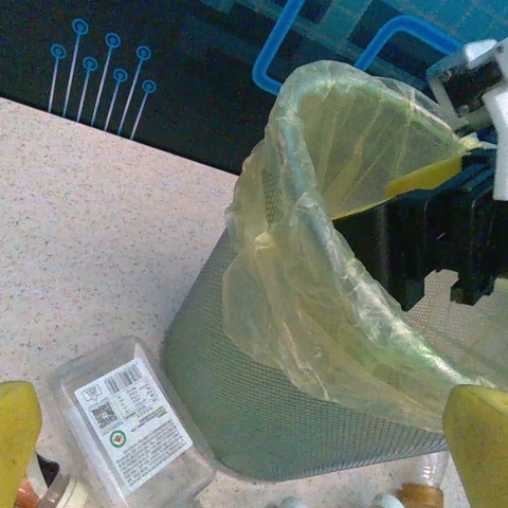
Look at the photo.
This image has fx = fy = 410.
<question>Break down the path from the hand to the white label at column 142, row 433 into its three gripper-frame parts. I need it in inches. Reply in plain English.</question>
<answer>For the jaws to reach the white label at column 142, row 433, they need to travel 3.0 inches left, 7.7 inches down and 5.9 inches forward.</answer>
